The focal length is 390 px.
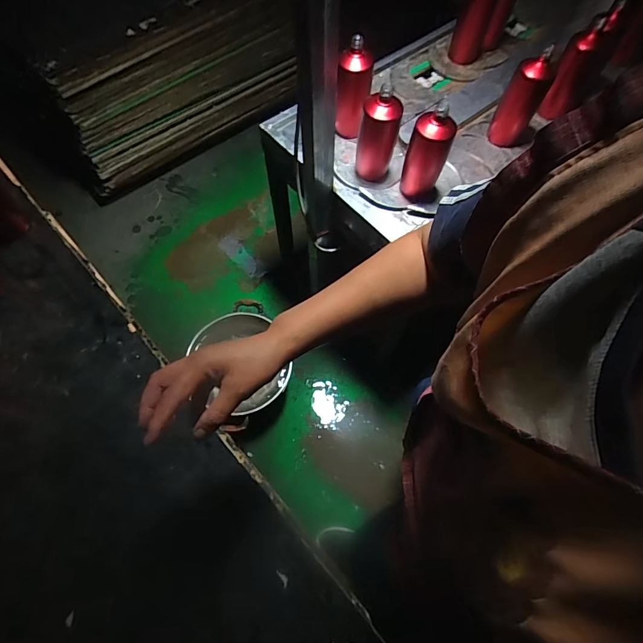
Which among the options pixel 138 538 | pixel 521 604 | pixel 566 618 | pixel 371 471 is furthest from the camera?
pixel 371 471

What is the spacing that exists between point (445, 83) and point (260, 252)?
0.882 m

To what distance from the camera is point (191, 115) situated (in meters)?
1.658

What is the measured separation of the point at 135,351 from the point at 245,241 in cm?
107.2

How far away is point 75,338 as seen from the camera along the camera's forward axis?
25.48 inches

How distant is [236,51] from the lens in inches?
64.15

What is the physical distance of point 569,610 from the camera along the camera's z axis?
18.0 cm

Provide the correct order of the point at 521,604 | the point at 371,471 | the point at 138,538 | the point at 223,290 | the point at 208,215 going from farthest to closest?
the point at 208,215, the point at 223,290, the point at 371,471, the point at 138,538, the point at 521,604

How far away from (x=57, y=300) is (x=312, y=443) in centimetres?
87.7

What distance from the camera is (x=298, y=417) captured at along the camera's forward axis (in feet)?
4.372

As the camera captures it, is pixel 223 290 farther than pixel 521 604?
Yes

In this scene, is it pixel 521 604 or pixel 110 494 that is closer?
pixel 521 604

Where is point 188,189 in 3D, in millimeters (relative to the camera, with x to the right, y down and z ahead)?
(-604, -598, 1783)

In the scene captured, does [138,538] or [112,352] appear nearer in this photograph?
[138,538]

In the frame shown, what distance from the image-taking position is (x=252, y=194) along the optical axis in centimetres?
190.9

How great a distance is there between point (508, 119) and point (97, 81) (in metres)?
1.307

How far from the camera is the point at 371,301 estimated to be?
1.360 ft

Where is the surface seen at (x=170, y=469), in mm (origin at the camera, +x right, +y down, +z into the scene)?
(-215, 211, 562)

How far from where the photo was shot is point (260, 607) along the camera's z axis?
0.500m

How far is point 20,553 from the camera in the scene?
1.646 ft

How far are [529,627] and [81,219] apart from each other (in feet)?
5.980

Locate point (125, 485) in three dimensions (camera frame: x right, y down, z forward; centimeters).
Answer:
(-27.4, 22.9, 55.0)

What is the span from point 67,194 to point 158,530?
5.072 ft
